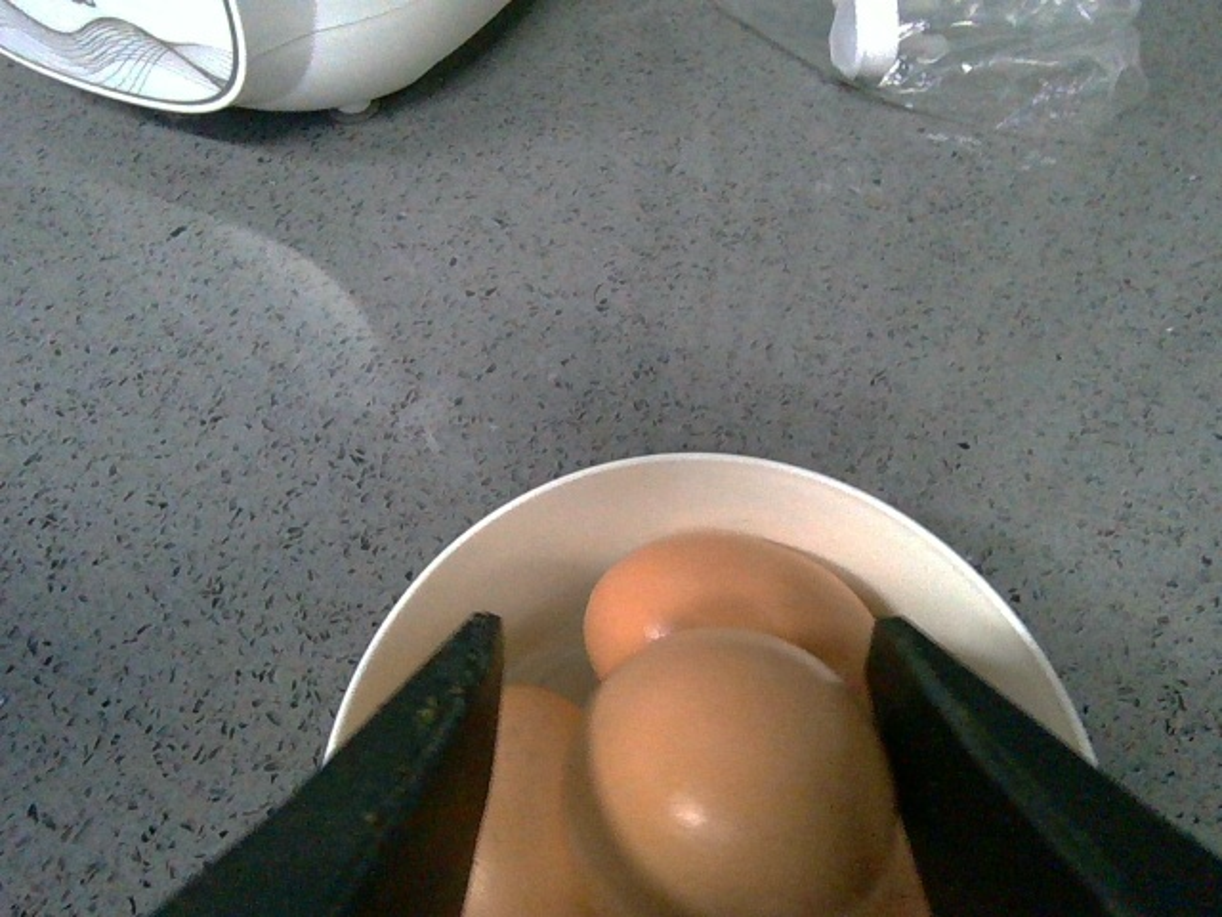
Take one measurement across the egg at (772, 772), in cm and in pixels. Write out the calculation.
Real span ~ 3.7 cm
Endpoints: (569, 772), (888, 772)
Span in the image = 888 - 569 = 319 px
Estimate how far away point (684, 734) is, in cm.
8.3
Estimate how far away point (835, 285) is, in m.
0.229
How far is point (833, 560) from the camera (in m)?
0.142
